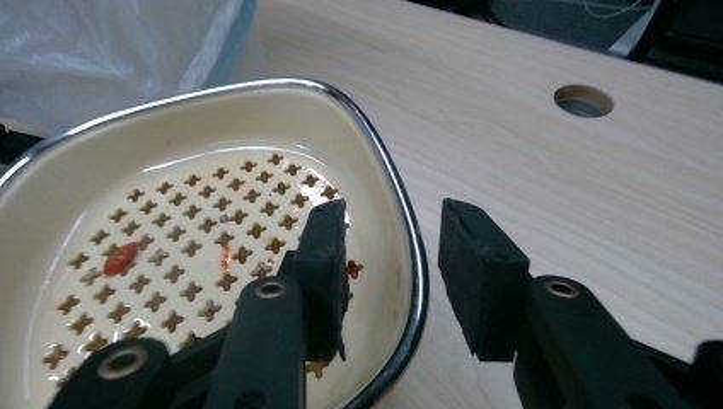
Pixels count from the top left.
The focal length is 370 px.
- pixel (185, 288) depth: 130 millimetres
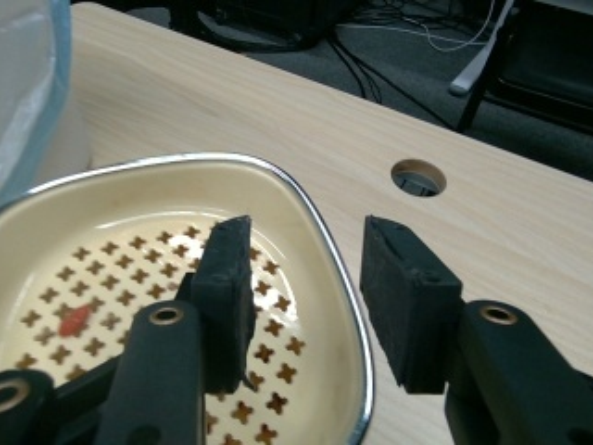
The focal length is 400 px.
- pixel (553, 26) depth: 1037 millimetres
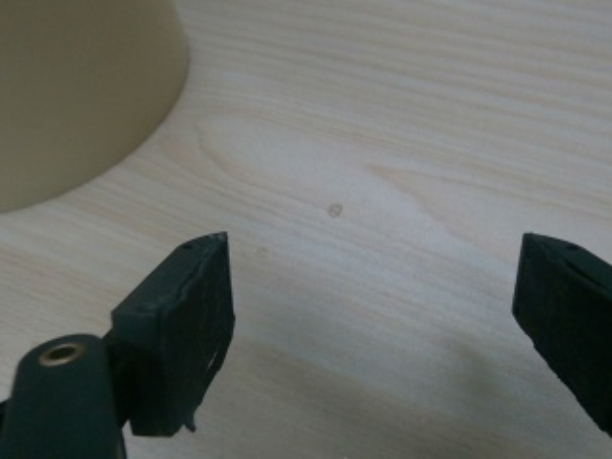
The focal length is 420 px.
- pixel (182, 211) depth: 143 millimetres
